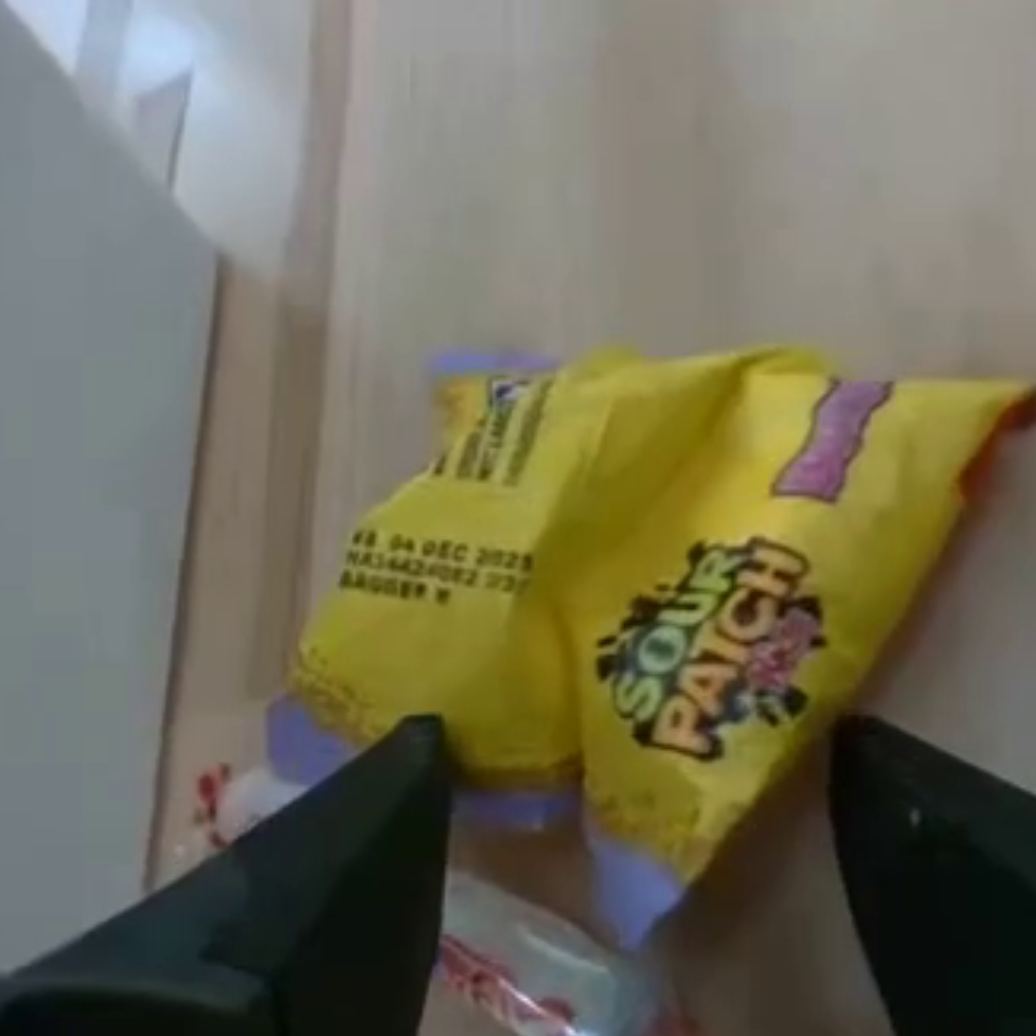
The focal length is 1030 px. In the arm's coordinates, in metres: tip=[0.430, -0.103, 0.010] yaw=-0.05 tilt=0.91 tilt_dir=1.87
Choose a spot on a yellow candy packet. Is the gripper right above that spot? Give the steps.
Yellow candy packet: pixel (633, 605)
Spot straight below the gripper: (644, 760)
Gap right in the image ≈ 0.003 m
Gap up in the image ≈ 0.012 m
Image right, in the arm's axes = (cos(yaw), sin(yaw)) = (cos(-0.05), sin(-0.05)) = (0.999, -0.050)
Image up, in the arm's axes = (-sin(yaw), cos(yaw)) = (0.050, 0.999)
Move = gap right × image right + gap up × image up = 0.003 × (0.999, -0.050) + 0.012 × (0.050, 0.999) = (0.004, 0.012) m
Goal = tip + move = (0.430, -0.103) + (0.004, 0.012) = (0.434, -0.091) m
Length of the move = √(0.004² + 0.012²) = 0.013 m
Lined up (within 0.02 m)? 0.013 < 0.02, so yes
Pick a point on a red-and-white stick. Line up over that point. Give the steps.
Red-and-white stick: pixel (573, 993)
Spot straight below the gripper: (644, 760)
Gap right in the image ≈ -0.009 m
Gap up in the image ≈ -0.022 m
Image right, in the arm's axes = (cos(yaw), sin(yaw)) = (cos(-0.05), sin(-0.05)) = (0.999, -0.050)
Image up, in the arm's axes = (-sin(yaw), cos(yaw)) = (0.050, 0.999)
Move = gap right × image right + gap up × image up = -0.009 × (0.999, -0.050) + (-0.022) × (0.050, 0.999) = (-0.010, -0.022) m
Goal = tip + move = (0.430, -0.103) + (-0.010, -0.022) = (0.420, -0.125) m
Length of the move = √((-0.010)² + (-0.022)²) = 0.024 m
Lined up before moving (within 0.02 m)? 0.024 ≥ 0.02, so no
